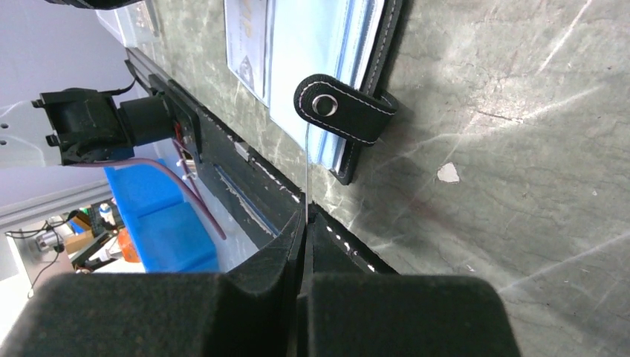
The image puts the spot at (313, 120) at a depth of 5.0 in.
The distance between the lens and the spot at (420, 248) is 6.3 in.
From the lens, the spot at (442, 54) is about 4.6 in away.
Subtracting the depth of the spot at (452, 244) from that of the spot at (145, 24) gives 10.1 in.
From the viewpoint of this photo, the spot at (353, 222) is 7.9 in away.
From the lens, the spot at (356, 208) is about 7.5 in away.
